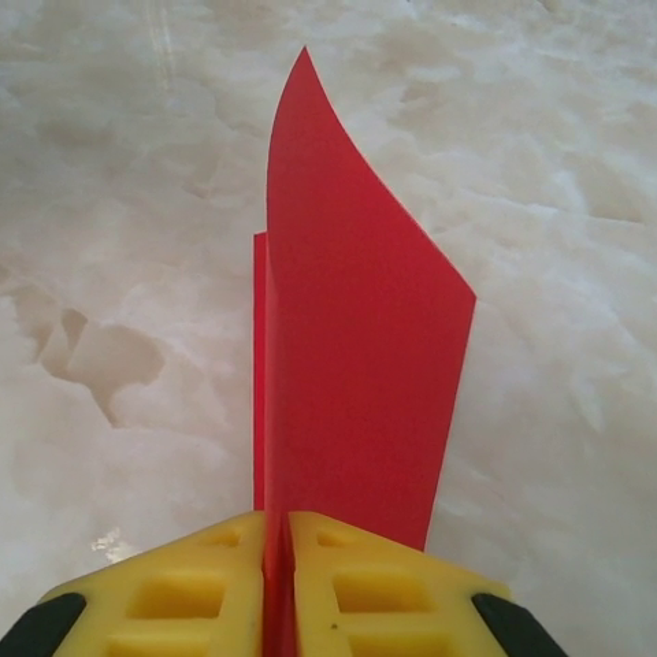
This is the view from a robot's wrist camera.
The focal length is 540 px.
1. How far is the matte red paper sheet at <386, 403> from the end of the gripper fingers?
roughly 6 cm
